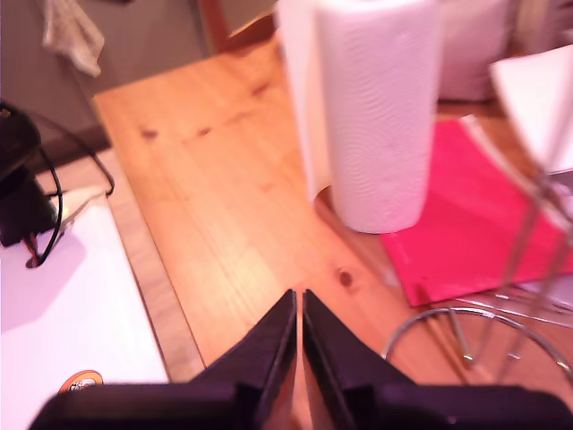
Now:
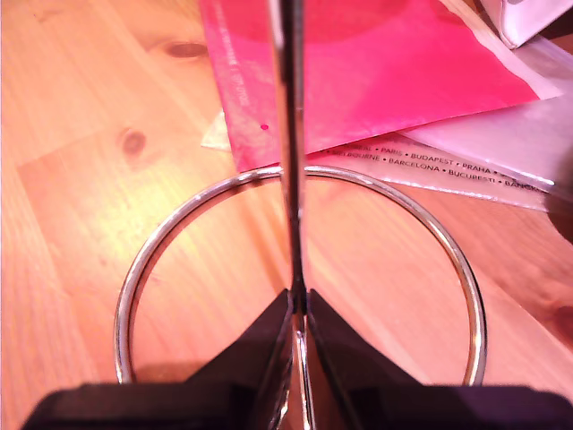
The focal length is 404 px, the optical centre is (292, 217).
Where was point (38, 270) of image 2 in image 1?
hidden
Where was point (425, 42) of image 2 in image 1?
[517, 221]
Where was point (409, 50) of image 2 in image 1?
[507, 227]
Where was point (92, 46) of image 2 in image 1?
[303, 210]
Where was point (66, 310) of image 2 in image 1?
hidden
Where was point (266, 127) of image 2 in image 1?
[424, 275]
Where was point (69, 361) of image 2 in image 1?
hidden
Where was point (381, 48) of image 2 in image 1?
[488, 224]
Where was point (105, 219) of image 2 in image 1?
hidden
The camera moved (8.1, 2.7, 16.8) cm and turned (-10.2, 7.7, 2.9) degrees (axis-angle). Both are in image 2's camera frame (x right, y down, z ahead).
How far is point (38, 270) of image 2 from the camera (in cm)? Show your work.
Match in image 1: hidden, so can't triangulate
Estimated depth ≈ 16.9 cm
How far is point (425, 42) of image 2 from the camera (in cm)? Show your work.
Match in image 1: (517, 221)
Lens distortion: small
Without the rotation = (517, 221) rotated by (10.2, -7.7, -2.9) degrees = (451, 141)
Parallax in y = 141 - 42 = 99 px
Pixels from centre = 141 - 217 = -76 px
Depth = (focal length · move down - pixels from centre · move ahead) / parallax = (404 · 2.7 - (-76) · 16.8) / 99 = (1090.8 - (-1276.8)) / 99 = 2367.6 / 99 = 23.9 cm
